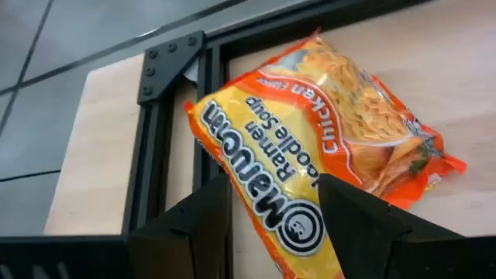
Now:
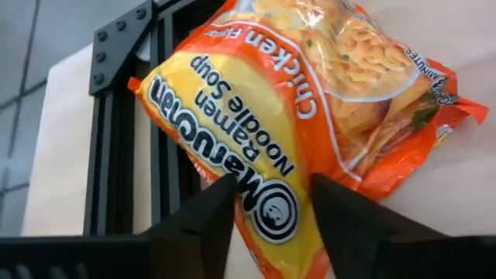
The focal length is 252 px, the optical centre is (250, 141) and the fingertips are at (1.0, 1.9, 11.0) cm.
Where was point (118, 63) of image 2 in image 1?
[168, 79]
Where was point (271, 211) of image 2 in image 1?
[295, 227]
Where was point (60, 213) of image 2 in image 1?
[93, 206]
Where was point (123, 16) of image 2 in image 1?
[175, 40]
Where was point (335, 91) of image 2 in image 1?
[350, 139]
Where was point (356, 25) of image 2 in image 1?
[370, 94]
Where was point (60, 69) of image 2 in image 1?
[101, 74]
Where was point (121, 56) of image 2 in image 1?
[170, 74]
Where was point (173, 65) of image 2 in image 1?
[229, 97]
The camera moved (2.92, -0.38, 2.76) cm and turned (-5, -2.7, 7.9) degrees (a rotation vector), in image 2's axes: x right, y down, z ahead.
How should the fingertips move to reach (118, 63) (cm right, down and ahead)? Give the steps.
In image 1: (168, 79)
Lens distortion: small
With the camera's turn undone = (168, 79) rotated by (5, 2.7, -7.9) degrees = (170, 68)
Parallax in x = 170 - 118 = 52 px
Pixels from centre = 170 - 250 = -80 px
Depth = (focal length · move right - pixels from centre · move ahead) / parallax = (252 · 2.92 - (-80) · 2.76) / 52 = (735.84 - (-220.8)) / 52 = 956.64 / 52 = 18.4 cm
Right of the camera = (x - centre x) · depth / focal length = (118 - 250) · 18.4 / 252 = -9.6 cm
Down from the camera = (y - centre y) · depth / focal length = (63 - 141) · 18.4 / 252 = -5.7 cm
From the fingertips = (right, down, depth) - fingertips = (-9.6, -5.7, 18.4) - (1.0, 1.9, 11.0) = (-10.6, -7.6, 7.4) cm
Between the fingers? no
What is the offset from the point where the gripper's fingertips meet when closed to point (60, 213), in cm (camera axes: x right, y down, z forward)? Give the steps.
In image 1: (93, 206)
Lens distortion: small
With the camera's turn undone = (93, 206) rotated by (5, 2.7, -7.9) degrees = (120, 201)
Parallax in x = 120 - 60 = 60 px
Pixels from centre = 120 - 250 = -130 px
Depth = (focal length · move right - pixels from centre · move ahead) / parallax = (252 · 2.92 - (-130) · 2.76) / 60 = (735.84 - (-358.8)) / 60 = 1094.64 / 60 = 18.2 cm
Right of the camera ≈ -14.0 cm
Down from the camera ≈ 5.3 cm
From the fingertips = (right, down, depth) - fingertips = (-14.0, 5.3, 18.2) - (1.0, 1.9, 11.0) = (-15.0, 3.4, 7.2) cm
Between the fingers? no
